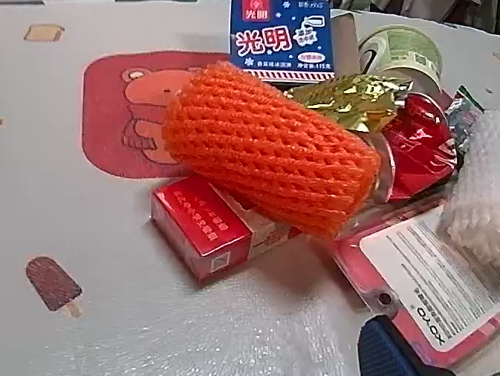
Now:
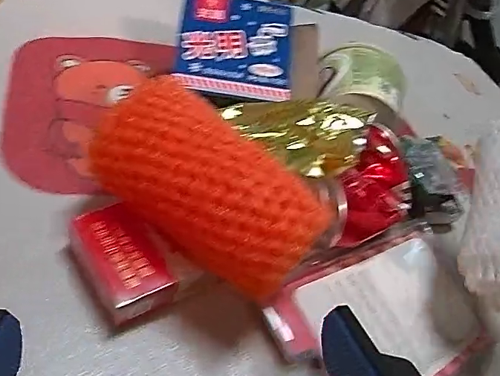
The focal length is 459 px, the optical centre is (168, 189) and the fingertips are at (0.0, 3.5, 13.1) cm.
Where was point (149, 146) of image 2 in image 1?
[212, 117]
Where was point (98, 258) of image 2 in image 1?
[179, 222]
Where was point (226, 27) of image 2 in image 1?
[272, 24]
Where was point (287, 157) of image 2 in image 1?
[335, 118]
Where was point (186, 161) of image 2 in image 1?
[245, 125]
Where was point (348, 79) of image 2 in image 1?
[387, 56]
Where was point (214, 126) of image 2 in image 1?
[267, 95]
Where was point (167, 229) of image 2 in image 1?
[237, 189]
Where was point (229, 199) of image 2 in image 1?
[286, 150]
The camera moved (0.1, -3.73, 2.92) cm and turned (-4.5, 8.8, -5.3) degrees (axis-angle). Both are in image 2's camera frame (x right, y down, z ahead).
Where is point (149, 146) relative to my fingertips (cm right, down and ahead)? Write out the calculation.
Match in image 1: (212, 117)
Lens distortion: small
With the camera's turn undone = (212, 117) rotated by (4.5, -8.8, 5.3) degrees = (150, 81)
Shift in y = 81 - 146 = -65 px
Pixels from centre = 81 - 189 = -108 px
Depth = (focal length * move down - pixels from centre * move ahead) / shift = (459 * (-3.73) - (-108) * 2.92) / (-65) = (-1712.07 - (-315.36)) / (-65) = -1396.71 / (-65) = 21.5 cm
Right of the camera = (x - centre x) * depth / focal length = (149 - 168) * 21.5 / 459 = -0.9 cm
Down from the camera = (y - centre y) * depth / focal length = (146 - 189) * 21.5 / 459 = -2.0 cm
Offset = (right, down, depth) - fingertips = (-0.9, -2.0, 21.5) - (0.0, 3.5, 13.1) = (-0.9, -5.5, 8.4) cm
Would closing now pinch that exact spot? no
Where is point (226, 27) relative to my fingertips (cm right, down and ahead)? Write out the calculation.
Match in image 1: (272, 24)
Lens distortion: too large to triangulate
Depth by eye ≈ 31.7 cm
Right of the camera ≈ 4.3 cm
Down from the camera ≈ -11.7 cm
Offset = (right, down, depth) - fingertips = (4.3, -11.7, 31.7) - (0.0, 3.5, 13.1) = (4.3, -15.2, 18.6) cm
Would closing now pinch that exact spot? no
